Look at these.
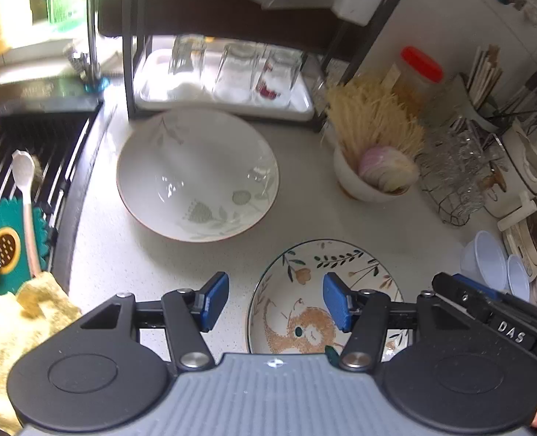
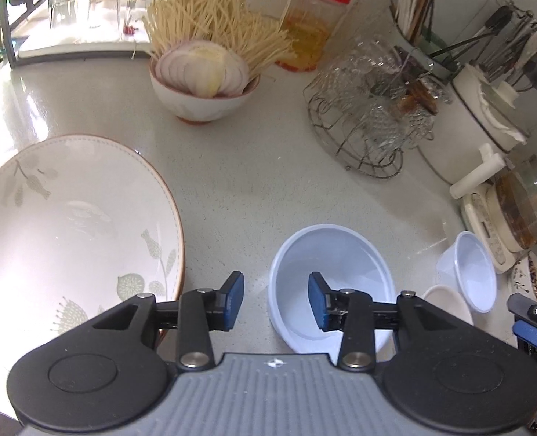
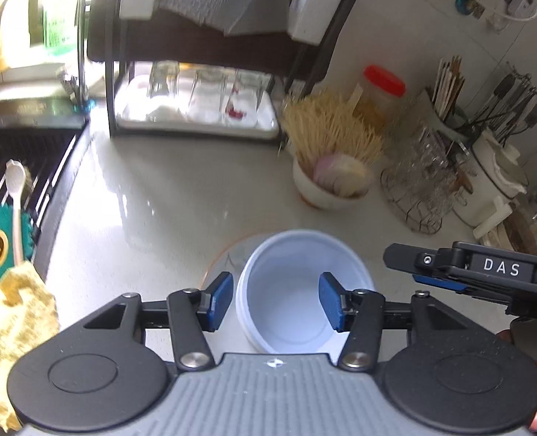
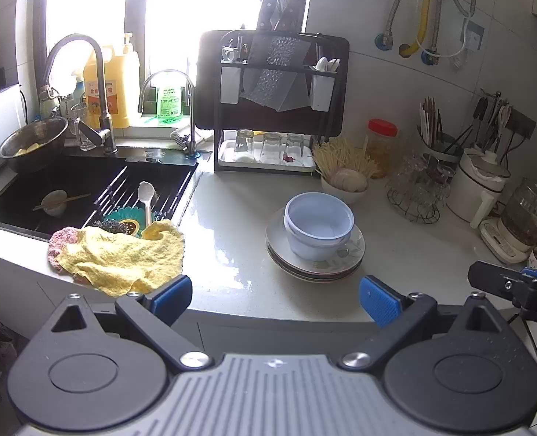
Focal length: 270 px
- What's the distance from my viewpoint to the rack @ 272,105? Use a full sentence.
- The photo places the rack @ 272,105 at a depth of 624 mm.
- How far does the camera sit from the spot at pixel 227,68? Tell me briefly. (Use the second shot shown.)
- The depth of the spot at pixel 227,68 is 206 mm.
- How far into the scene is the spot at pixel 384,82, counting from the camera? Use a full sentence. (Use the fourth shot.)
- The distance from the camera to the spot at pixel 384,82 comes out to 692 mm.
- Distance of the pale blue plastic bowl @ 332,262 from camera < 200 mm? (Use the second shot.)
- No.
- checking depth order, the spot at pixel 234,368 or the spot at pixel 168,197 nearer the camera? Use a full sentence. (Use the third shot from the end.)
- Measured from the camera, the closer of the spot at pixel 234,368 and the spot at pixel 168,197 is the spot at pixel 234,368.
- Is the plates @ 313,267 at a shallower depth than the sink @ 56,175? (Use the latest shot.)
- Yes.
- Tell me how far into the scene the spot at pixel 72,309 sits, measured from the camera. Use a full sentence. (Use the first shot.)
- The distance from the camera to the spot at pixel 72,309 comes out to 203 mm.
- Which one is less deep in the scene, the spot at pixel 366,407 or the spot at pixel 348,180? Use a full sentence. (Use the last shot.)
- The spot at pixel 366,407 and the spot at pixel 348,180 differ in depth, and the closer of them is the spot at pixel 366,407.
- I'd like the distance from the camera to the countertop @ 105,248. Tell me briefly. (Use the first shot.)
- The countertop @ 105,248 is at a depth of 247 mm.
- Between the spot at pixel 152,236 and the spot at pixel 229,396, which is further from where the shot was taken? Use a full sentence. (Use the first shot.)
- As for the spot at pixel 229,396 and the spot at pixel 152,236, the farther away is the spot at pixel 152,236.
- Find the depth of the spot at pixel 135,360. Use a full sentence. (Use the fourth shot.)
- In camera coordinates, the spot at pixel 135,360 has a depth of 55 mm.
